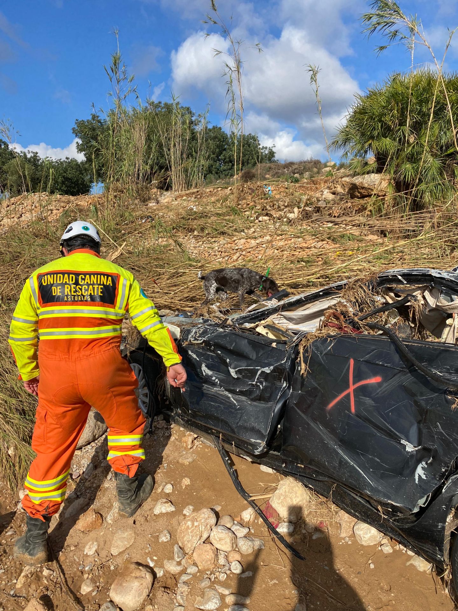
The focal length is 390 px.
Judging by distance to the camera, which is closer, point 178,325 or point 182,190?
point 178,325

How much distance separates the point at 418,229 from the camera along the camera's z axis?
5.74 meters

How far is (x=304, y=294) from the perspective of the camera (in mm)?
2820

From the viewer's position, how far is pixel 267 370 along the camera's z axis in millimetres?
2260

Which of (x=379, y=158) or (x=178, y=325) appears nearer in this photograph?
(x=178, y=325)

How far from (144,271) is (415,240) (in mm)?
3692

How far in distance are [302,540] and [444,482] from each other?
0.98m

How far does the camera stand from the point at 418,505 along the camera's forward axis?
1562 millimetres

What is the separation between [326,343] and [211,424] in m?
0.93

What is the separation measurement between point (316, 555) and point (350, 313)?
1.37 metres

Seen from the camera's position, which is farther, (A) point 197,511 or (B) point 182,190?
(B) point 182,190

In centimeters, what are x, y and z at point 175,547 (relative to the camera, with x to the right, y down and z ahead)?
(-30, 136, 218)

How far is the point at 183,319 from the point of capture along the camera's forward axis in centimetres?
312

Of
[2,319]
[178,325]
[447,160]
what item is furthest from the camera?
[447,160]

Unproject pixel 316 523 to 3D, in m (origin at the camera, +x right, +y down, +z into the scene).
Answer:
(0.50, 1.25, 2.21)

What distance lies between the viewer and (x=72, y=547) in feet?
7.66

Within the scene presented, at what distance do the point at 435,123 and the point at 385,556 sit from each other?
23.5 feet

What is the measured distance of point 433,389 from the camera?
1.67 meters

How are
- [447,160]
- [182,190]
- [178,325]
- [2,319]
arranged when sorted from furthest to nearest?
[182,190] → [447,160] → [2,319] → [178,325]

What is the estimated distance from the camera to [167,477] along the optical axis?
2746 mm

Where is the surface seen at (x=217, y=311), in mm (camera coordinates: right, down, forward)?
(-111, 58, 3584)

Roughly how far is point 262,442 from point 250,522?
568mm

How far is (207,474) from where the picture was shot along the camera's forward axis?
2.71m
